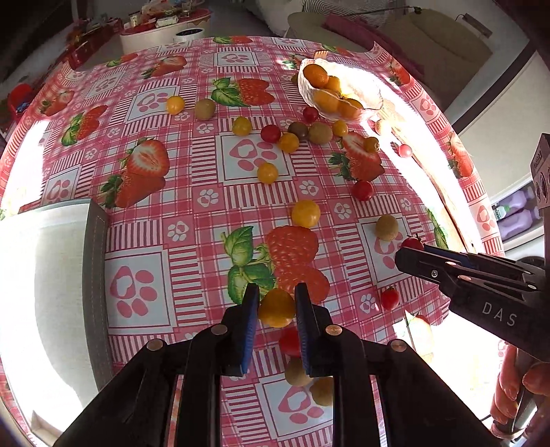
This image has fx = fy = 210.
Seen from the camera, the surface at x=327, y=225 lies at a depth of 194 millimetres.
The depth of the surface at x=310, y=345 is 74 millimetres.
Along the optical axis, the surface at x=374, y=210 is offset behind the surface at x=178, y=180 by 31 millimetres.
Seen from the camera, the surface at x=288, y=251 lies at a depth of 179 millimetres.
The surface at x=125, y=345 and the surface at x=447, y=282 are 233 millimetres apart.
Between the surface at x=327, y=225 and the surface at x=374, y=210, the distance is 64 millimetres.
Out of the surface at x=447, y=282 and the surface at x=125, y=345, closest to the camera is the surface at x=447, y=282.
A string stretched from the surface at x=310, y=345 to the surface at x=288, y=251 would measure 109 millimetres.
